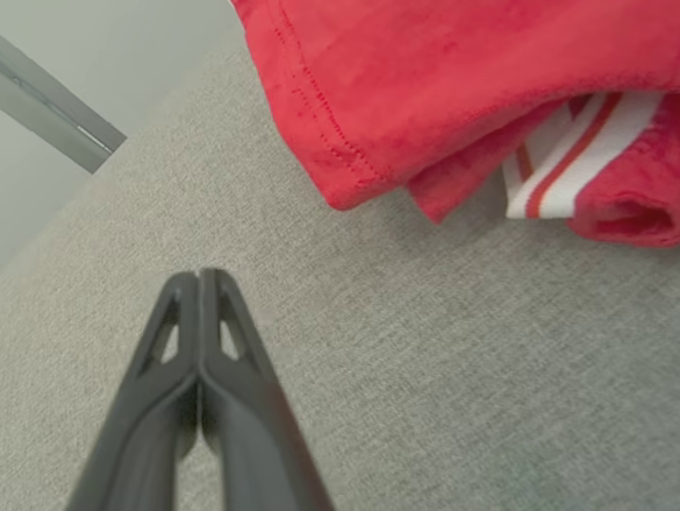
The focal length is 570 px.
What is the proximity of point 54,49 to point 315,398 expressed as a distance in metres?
0.552

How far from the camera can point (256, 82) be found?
12.53 inches

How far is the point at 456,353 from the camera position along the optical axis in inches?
6.99

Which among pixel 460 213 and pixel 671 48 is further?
pixel 460 213

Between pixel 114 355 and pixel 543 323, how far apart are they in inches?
7.17

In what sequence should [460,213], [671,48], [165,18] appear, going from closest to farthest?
1. [671,48]
2. [460,213]
3. [165,18]

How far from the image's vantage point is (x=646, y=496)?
143 millimetres

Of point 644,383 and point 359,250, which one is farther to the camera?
point 359,250

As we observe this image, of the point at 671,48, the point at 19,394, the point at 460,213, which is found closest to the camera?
the point at 671,48

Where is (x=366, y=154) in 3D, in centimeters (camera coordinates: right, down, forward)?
(0.7, -2.9, 17.2)

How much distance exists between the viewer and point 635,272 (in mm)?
166

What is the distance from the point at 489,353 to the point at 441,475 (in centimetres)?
3.5

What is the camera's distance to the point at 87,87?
60.8 cm

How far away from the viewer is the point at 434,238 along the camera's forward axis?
0.200 metres

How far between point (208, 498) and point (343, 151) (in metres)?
0.123

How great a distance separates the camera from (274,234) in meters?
0.241

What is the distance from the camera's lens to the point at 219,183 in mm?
283

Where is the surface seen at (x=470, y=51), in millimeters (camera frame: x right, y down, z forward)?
(35, -56, 171)

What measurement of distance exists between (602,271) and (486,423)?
4.9cm

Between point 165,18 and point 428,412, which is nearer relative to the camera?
point 428,412

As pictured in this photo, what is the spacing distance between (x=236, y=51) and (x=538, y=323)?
10.28 inches

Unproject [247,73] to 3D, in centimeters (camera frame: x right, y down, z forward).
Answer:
(-5.3, -10.5, 32.7)

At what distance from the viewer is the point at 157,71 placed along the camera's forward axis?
63.5 centimetres
